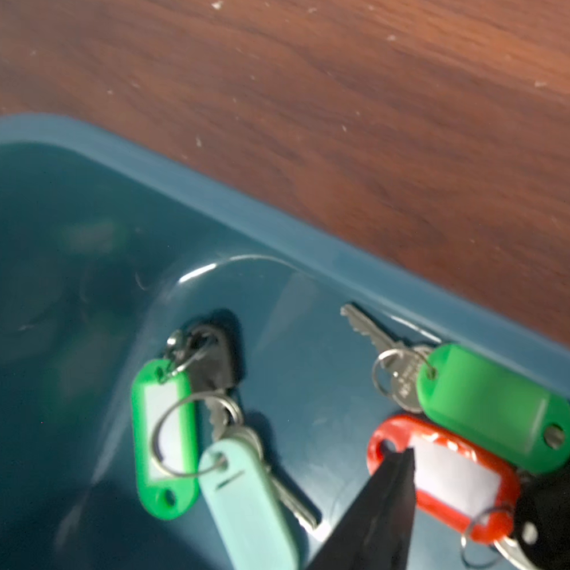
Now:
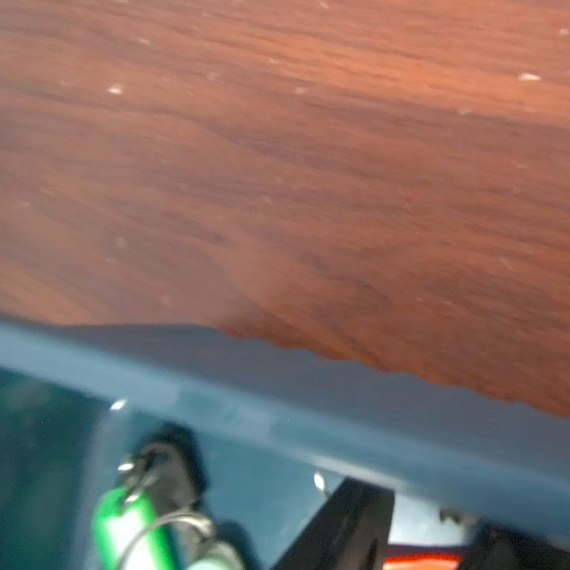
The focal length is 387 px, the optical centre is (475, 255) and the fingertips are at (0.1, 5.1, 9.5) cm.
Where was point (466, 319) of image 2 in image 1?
[511, 265]
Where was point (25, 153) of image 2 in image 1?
[118, 46]
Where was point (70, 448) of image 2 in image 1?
[120, 314]
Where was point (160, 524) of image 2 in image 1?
[195, 399]
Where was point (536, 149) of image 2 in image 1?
out of view
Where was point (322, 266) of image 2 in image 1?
[386, 196]
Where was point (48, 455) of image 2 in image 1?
[95, 317]
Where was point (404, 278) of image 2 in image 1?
[461, 220]
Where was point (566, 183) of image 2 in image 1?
out of view
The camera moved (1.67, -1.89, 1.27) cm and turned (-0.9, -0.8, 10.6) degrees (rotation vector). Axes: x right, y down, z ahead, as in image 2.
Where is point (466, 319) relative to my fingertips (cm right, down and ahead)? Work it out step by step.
In image 1: (511, 265)
Lens distortion: small
Without the rotation = (511, 265) rotated by (0.9, 0.8, -10.6) degrees = (517, 252)
Shift in y = 252 - 319 = -67 px
Pixels from centre = 252 - 255 = -3 px
Depth = (focal length * move down - pixels from centre * move ahead) / shift = (387 * (-1.89) - (-3) * 1.27) / (-67) = (-731.43 - (-3.81)) / (-67) = -727.62 / (-67) = 10.9 cm
Right of the camera = (x - centre x) * depth / focal length = (466 - 475) * 10.9 / 387 = -0.3 cm
Down from the camera = (y - centre y) * depth / focal length = (319 - 255) * 10.9 / 387 = 1.8 cm
Offset = (right, down, depth) - fingertips = (-0.3, 1.8, 10.9) - (0.1, 5.1, 9.5) = (-0.4, -3.3, 1.4) cm
Would closing now pinch that exact spot? no
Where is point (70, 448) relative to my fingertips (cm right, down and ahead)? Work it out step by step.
In image 1: (120, 314)
Lens distortion: small
Without the rotation = (120, 314) rotated by (0.9, 0.8, -10.6) degrees = (147, 370)
Shift in y = 370 - 448 = -78 px
Pixels from centre = 370 - 255 = 115 px
Depth = (focal length * move down - pixels from centre * move ahead) / shift = (387 * (-1.89) - 115 * 1.27) / (-78) = (-731.43 - 146.05) / (-78) = -877.48 / (-78) = 11.2 cm
Right of the camera ~ -11.8 cm
Down from the camera ~ 5.2 cm
Offset = (right, down, depth) - fingertips = (-11.8, 5.2, 11.2) - (0.1, 5.1, 9.5) = (-11.9, 0.1, 1.7) cm
Would closing now pinch that exact spot? no
